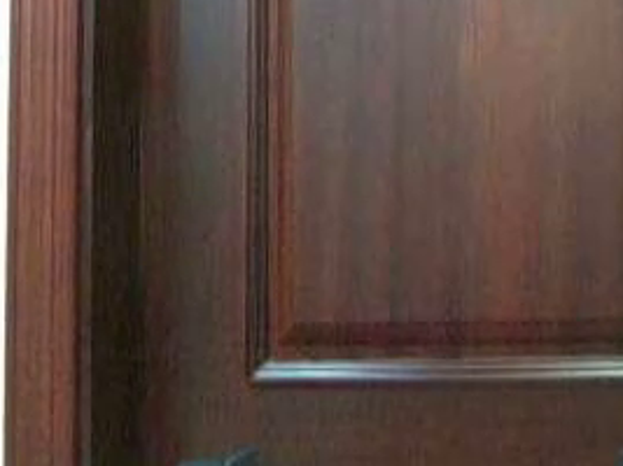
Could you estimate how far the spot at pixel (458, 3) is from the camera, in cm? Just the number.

72.9

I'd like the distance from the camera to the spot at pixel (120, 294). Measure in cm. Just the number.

73.5

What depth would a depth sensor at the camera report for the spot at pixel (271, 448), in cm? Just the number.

74.0

